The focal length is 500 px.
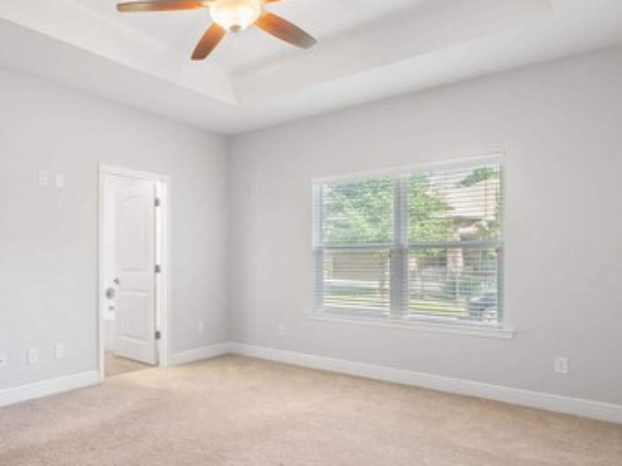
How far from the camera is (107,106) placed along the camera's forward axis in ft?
15.1

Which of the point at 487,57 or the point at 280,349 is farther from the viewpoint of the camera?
the point at 280,349

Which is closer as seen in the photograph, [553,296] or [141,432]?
[141,432]

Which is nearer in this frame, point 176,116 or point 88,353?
point 88,353

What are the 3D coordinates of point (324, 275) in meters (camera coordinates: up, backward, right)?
(-0.46, -5.53, 0.10)

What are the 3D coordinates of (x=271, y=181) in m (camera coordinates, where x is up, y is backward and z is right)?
(0.58, -5.85, -0.49)

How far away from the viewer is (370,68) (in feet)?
14.1

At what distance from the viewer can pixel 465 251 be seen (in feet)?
15.7

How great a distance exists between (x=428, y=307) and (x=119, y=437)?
3019mm

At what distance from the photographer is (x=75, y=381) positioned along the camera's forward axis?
414 cm

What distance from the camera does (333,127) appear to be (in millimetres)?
5482

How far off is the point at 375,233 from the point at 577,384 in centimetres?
203

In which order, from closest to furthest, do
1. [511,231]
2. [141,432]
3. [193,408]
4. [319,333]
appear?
[141,432]
[193,408]
[511,231]
[319,333]

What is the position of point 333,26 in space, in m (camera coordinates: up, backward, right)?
(1.63, -4.19, 0.14)

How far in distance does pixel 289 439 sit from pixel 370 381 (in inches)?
72.2

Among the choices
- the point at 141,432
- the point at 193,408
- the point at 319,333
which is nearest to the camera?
the point at 141,432

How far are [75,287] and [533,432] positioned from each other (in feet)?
12.2

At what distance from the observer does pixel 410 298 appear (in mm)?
5047

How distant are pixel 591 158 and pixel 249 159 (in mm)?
3288

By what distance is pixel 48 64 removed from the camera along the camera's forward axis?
3.69 meters

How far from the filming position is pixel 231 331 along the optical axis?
6.09 m

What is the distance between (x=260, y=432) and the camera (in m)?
3.42

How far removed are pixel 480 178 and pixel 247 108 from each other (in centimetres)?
225
